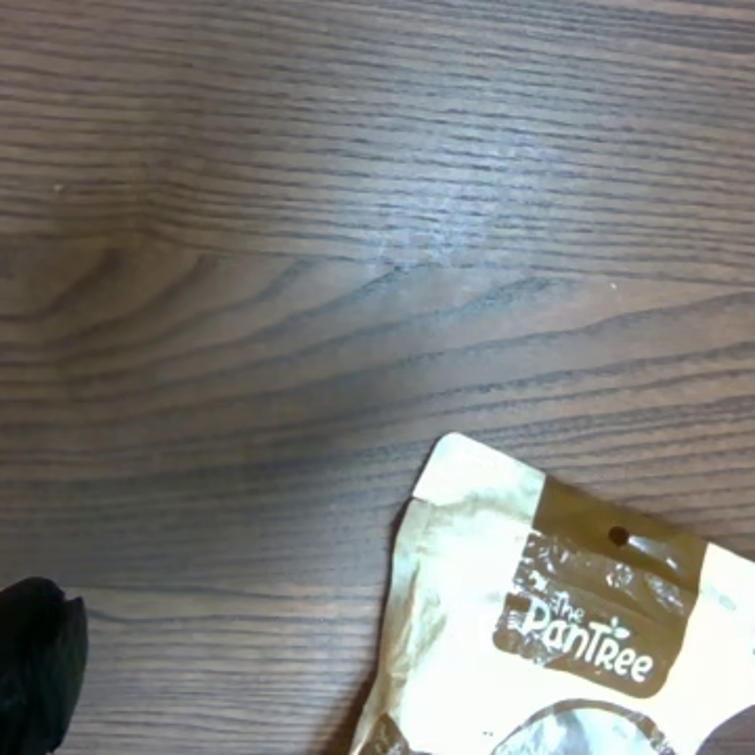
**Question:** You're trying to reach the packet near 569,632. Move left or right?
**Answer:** Right

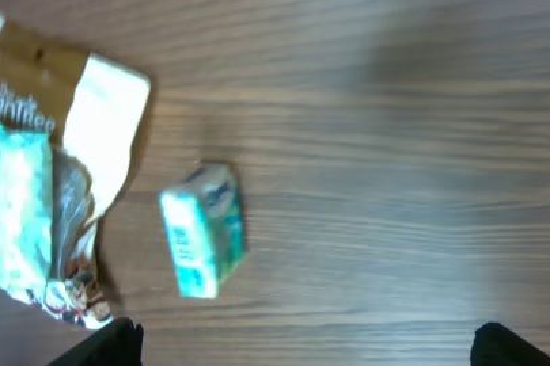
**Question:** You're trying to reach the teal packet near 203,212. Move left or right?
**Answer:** Left

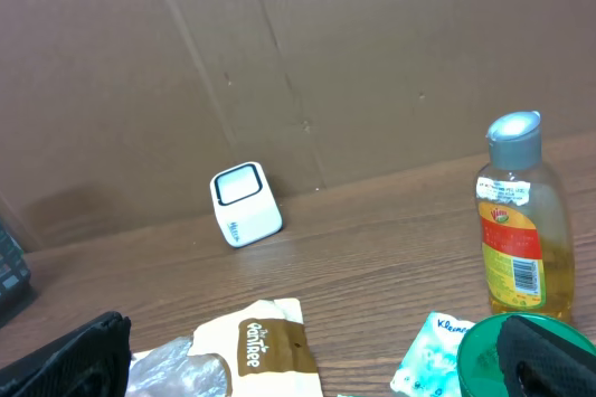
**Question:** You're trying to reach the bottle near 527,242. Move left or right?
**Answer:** Right

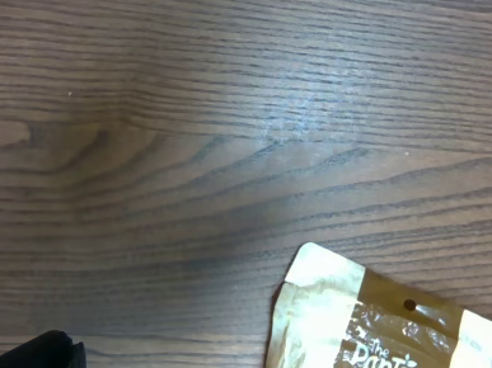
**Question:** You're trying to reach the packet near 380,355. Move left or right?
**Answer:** Right

